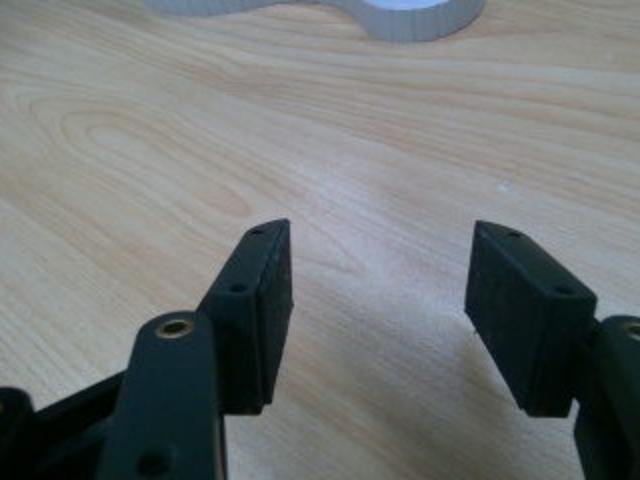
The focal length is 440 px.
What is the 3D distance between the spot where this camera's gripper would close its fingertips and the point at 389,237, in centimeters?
2.7

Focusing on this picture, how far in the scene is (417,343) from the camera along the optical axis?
0.381ft

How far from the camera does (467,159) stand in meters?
0.147

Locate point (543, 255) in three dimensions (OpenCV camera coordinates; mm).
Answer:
(42, 3, 79)

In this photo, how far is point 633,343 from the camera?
2.35 inches

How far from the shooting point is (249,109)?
18.7cm

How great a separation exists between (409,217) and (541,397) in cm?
7.6

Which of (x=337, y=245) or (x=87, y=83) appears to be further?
(x=87, y=83)

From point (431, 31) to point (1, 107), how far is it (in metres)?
0.219

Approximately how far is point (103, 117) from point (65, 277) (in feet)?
0.287

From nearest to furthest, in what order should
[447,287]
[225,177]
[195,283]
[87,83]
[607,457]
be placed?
1. [607,457]
2. [447,287]
3. [195,283]
4. [225,177]
5. [87,83]

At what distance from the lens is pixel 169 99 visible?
20.4cm

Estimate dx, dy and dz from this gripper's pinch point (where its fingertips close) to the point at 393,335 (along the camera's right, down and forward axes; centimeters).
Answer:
(0.5, 2.0, 0.7)

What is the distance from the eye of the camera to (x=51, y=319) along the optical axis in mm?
149

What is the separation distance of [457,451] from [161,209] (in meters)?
0.128

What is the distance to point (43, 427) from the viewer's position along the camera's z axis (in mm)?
63

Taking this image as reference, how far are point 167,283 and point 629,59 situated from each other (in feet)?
0.608

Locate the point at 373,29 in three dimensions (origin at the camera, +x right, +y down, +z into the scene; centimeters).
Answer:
(2.4, -9.6, 19.5)

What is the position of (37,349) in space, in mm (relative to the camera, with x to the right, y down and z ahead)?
(-90, 35, 143)

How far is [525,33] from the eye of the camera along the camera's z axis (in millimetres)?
176

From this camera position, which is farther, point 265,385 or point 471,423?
point 471,423

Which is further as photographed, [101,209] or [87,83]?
[87,83]

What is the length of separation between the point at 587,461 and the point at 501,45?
16.4 cm

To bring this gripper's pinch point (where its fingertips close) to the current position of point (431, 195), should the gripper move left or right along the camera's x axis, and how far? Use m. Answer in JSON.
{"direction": "right", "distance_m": 0.021}

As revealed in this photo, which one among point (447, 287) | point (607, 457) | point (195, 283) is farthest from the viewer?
point (195, 283)

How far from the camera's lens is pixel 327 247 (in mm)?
140

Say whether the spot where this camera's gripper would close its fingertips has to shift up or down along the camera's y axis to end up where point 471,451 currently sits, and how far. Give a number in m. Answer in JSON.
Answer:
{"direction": "down", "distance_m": 0.043}
